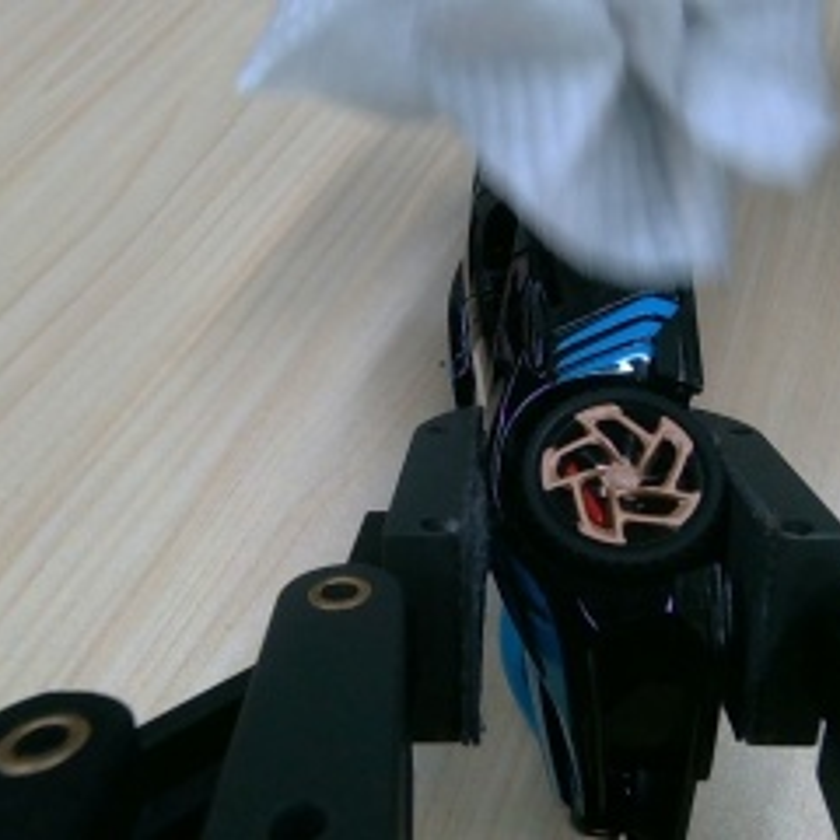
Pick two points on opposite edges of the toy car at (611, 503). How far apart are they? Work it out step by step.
Actual size ≈ 2.6 cm
Opposite edges: (493, 523), (721, 485)
Apparent size = √((721 − 493)² + (523 − 485)²) = 231 px
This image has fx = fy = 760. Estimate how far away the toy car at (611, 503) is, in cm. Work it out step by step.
Depth = focal length × actual size / apparent size = 760 × 2.6 / 231 = 8.6 cm
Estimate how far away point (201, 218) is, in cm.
20.0
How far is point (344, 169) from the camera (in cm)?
20.6
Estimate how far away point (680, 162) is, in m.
0.082
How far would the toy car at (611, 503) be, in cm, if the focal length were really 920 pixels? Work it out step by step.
Depth = focal length × actual size / apparent size = 920 × 2.6 / 231 = 10.4 cm
